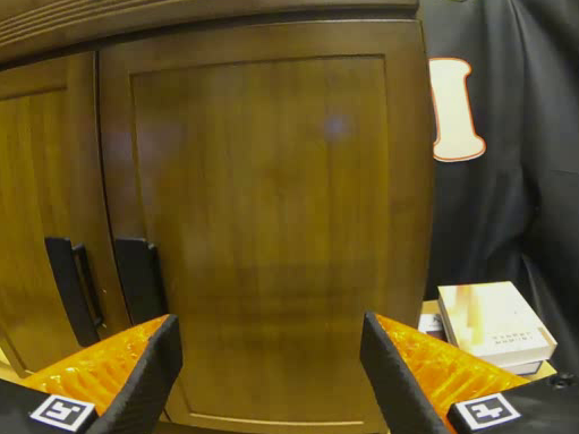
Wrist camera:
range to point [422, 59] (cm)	24
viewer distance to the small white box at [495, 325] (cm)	54
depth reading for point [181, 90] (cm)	27
